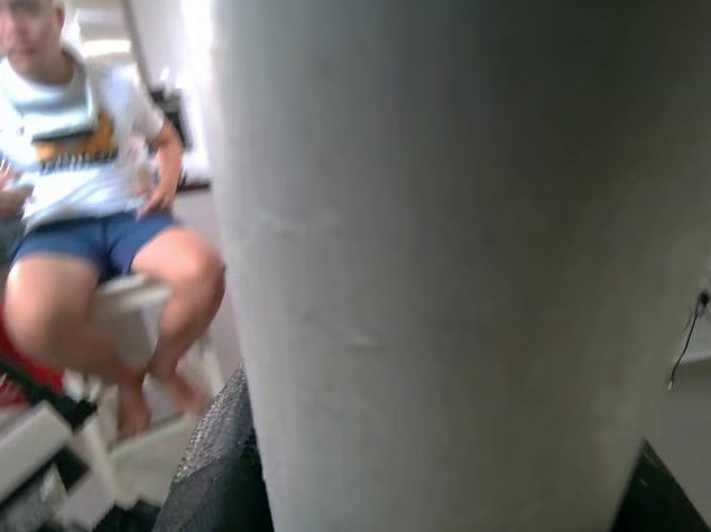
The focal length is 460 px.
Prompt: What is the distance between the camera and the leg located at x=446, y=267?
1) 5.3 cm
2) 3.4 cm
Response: 1) 5.3 cm

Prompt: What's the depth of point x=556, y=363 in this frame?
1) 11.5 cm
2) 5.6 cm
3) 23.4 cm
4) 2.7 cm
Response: 2) 5.6 cm

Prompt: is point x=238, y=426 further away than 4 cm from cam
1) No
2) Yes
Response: 2) Yes

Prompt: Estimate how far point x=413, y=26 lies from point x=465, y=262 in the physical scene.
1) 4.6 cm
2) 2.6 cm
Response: 2) 2.6 cm

